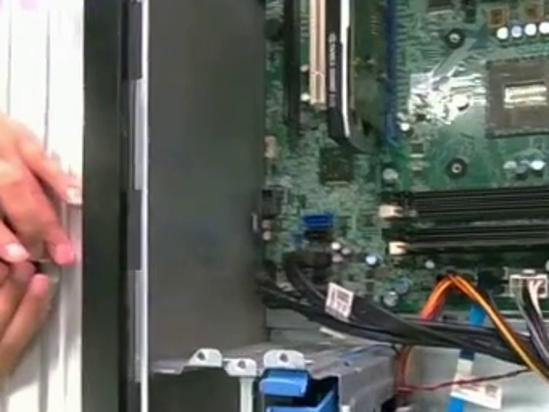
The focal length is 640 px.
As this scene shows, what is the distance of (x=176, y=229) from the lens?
0.959 ft

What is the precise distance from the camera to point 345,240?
1.253 ft

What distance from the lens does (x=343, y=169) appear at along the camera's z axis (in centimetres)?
38.7

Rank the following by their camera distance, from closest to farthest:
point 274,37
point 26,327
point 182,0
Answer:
point 182,0, point 274,37, point 26,327

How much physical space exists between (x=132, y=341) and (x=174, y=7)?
149 millimetres

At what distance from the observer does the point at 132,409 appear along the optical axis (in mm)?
252

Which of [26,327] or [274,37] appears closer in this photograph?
[274,37]

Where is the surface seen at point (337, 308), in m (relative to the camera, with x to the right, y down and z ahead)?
(0.031, 0.050, 0.309)

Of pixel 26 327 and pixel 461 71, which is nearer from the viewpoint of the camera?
pixel 461 71

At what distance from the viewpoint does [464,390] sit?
297 millimetres

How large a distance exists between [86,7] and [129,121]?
0.050 meters

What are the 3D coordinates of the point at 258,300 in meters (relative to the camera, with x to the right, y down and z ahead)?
(-0.009, 0.058, 0.388)

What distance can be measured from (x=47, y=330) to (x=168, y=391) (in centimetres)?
23.0

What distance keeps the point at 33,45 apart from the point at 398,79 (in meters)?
0.306

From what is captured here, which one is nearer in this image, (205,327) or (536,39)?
(205,327)

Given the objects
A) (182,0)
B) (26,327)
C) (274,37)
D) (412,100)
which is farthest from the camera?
(26,327)

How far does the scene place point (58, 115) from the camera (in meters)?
0.514

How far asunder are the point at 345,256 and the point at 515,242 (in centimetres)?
10.0

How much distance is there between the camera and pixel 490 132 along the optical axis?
0.352m

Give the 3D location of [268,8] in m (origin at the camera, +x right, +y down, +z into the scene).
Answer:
(-0.003, -0.124, 0.423)

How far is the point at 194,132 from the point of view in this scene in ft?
1.035

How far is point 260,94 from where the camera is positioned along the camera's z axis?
41.2 cm

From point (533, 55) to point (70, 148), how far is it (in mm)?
337
